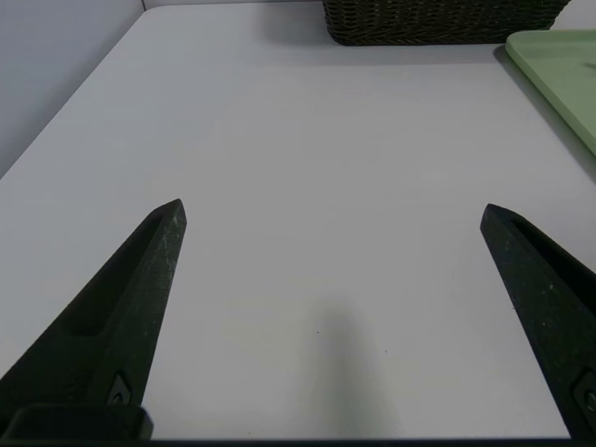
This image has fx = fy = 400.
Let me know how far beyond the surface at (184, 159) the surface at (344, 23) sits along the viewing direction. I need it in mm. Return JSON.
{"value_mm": 114}
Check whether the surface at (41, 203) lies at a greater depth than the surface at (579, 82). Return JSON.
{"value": false}
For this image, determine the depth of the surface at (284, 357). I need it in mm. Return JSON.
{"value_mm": 186}
